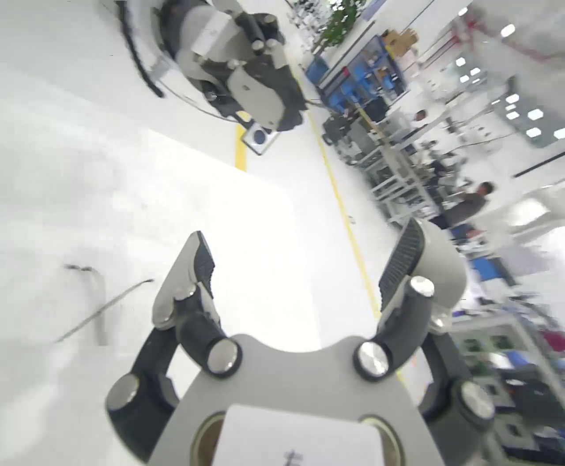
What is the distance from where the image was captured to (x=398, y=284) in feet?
0.26

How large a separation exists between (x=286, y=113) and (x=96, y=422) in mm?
346

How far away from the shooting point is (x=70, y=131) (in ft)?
0.96

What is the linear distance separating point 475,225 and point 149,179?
670.3 cm

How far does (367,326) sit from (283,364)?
2.10 metres

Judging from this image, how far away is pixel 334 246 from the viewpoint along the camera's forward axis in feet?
6.73

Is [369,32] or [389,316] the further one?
[369,32]

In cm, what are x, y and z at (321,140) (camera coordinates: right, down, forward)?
(38.4, -133.8, 341.3)

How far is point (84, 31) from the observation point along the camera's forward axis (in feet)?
3.77

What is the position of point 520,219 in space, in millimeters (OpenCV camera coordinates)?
(5157, 36, 4597)

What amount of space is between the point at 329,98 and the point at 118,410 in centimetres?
540.9

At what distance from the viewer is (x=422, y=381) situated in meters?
1.82

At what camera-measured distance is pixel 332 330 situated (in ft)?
4.83

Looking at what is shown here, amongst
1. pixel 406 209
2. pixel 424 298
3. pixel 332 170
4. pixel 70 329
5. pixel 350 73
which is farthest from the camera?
pixel 350 73

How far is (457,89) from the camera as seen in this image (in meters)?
3.28

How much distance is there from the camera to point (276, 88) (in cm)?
14.2

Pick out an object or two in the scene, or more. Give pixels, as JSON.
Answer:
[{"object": "crossed zip ties", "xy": [99, 305]}]

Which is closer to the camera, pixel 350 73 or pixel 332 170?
pixel 332 170
